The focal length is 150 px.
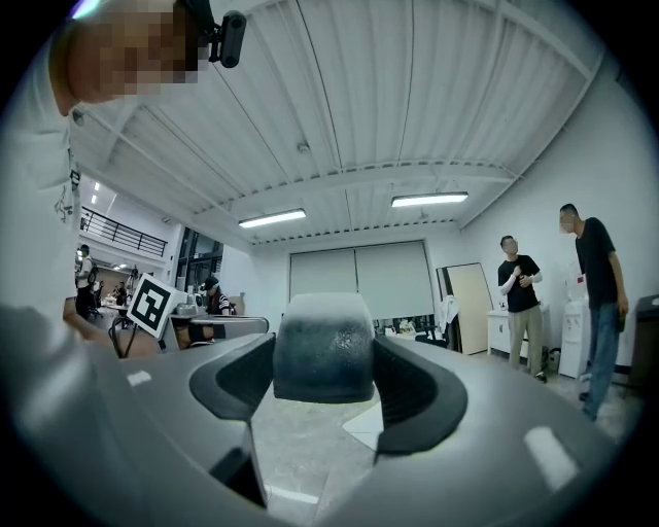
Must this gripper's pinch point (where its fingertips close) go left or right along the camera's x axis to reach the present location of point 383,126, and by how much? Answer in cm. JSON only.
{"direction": "right", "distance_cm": 60.0}

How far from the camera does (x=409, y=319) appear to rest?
3.43 metres

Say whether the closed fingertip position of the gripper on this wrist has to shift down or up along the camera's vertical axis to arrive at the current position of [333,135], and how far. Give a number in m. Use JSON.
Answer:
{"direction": "up", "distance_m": 1.397}

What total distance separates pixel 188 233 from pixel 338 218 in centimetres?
756.6

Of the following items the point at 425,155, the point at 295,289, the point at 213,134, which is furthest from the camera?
the point at 295,289

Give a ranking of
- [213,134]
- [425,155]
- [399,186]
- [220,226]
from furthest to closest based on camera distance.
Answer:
[220,226], [399,186], [425,155], [213,134]

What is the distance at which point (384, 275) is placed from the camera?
12.257 ft

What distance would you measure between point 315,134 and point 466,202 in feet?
10.69

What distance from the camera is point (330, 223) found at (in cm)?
348.1

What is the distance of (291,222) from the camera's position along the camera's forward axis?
3357 mm

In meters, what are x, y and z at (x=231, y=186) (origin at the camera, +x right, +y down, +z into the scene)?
(-1.490, -1.135, 2.057)

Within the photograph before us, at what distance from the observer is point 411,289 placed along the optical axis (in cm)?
351.4

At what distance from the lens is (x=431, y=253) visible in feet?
11.15

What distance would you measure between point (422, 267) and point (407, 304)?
102.0 centimetres

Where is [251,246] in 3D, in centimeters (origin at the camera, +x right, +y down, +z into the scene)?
(-229.6, -41.2, 444.3)

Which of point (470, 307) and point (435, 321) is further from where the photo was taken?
point (435, 321)

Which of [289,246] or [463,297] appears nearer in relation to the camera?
[463,297]

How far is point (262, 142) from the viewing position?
143.7 centimetres

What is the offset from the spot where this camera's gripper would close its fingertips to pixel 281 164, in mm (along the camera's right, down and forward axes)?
(-585, -1294, 1679)

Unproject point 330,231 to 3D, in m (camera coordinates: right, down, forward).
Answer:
(0.063, -0.727, 3.849)

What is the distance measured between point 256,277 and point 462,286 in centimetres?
519.6

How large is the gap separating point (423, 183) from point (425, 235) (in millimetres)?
1767

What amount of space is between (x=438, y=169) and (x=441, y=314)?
8.409ft

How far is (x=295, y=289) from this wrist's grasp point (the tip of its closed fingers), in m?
4.18

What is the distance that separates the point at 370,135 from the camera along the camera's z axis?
1418 mm

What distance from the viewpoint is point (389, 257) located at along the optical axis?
12.516 ft

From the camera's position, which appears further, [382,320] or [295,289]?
[295,289]
